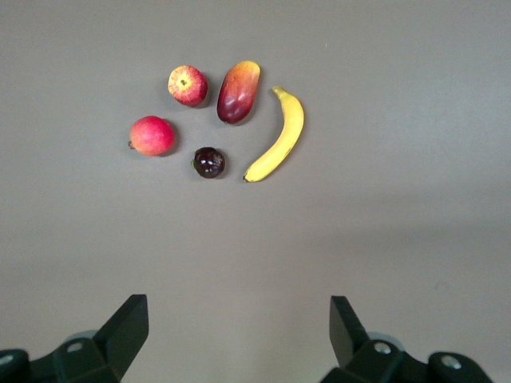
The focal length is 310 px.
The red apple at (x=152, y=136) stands 6.7 centimeters high.
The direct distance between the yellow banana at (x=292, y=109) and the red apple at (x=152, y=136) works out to 26.3 centimeters.
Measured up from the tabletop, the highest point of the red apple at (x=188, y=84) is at 6.1 centimeters.
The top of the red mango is 5.5 centimeters above the tabletop.
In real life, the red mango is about 11.4 centimeters long.
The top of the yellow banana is 3.7 centimeters above the tabletop.
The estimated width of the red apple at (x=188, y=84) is 7.0 centimeters.
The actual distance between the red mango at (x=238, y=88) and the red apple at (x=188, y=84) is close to 9.1 centimeters.
